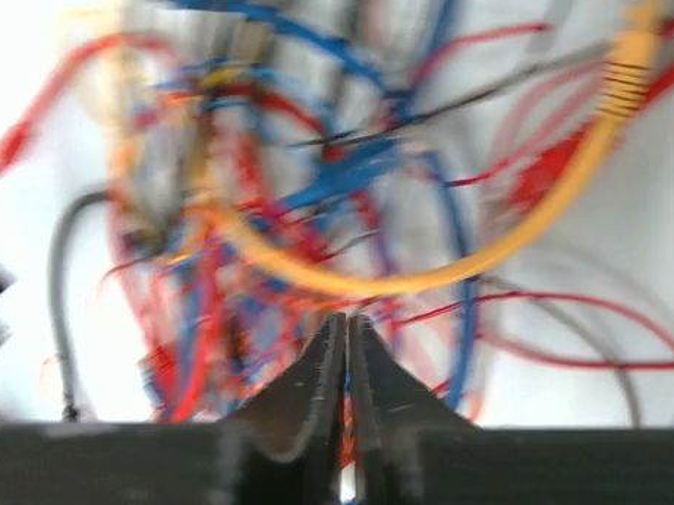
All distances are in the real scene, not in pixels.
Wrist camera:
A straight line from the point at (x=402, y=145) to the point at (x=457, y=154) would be 0.026 m long.
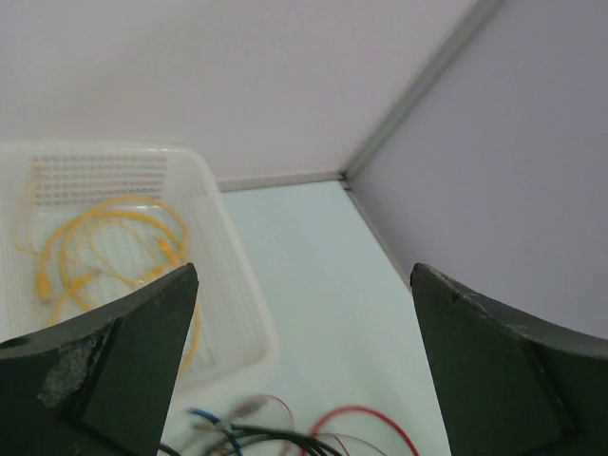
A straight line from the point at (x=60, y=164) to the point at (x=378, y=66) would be 0.520 m long.
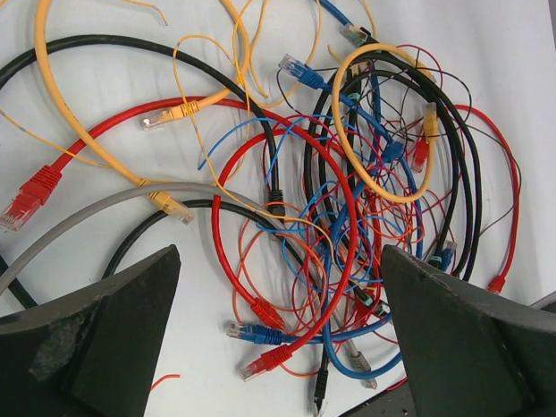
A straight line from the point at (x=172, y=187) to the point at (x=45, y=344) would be 0.179 m long.
